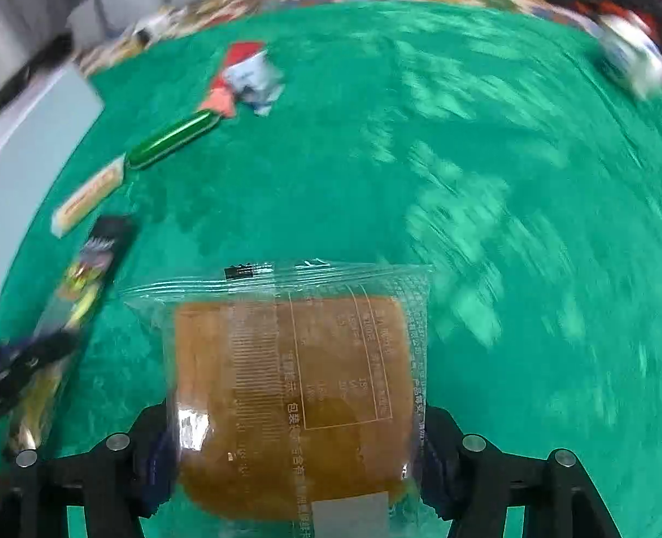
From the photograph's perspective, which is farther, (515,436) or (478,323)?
(478,323)

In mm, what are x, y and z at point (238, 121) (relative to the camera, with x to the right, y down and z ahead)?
(-84, -141, 289)

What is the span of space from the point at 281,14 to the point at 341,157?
393 mm

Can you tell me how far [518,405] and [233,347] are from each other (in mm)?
147

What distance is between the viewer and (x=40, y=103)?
27.0 cm

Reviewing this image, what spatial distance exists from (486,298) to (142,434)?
17.7 centimetres

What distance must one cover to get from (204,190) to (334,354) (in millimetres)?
206

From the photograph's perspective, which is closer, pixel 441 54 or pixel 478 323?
pixel 478 323

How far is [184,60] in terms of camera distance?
1.327ft

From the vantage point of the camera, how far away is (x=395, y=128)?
0.25 metres

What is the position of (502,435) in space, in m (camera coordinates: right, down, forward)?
(0.090, 0.083, 0.141)

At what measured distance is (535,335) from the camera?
0.16m

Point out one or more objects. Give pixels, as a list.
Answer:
- clear bag [297, 416]

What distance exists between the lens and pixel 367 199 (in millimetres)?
220

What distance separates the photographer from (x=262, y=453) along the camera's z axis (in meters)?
0.08

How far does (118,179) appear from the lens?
271 mm

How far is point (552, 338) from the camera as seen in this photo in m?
0.16

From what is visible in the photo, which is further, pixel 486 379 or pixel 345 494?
pixel 486 379
